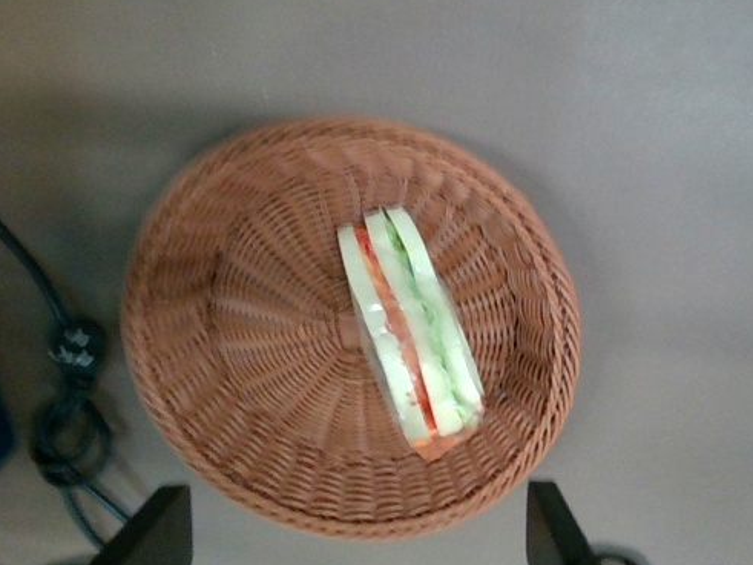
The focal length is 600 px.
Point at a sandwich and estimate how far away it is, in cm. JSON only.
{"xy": [417, 349], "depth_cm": 31.7}
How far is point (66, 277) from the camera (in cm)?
43.0
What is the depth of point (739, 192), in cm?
39.5
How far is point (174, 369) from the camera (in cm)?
39.4
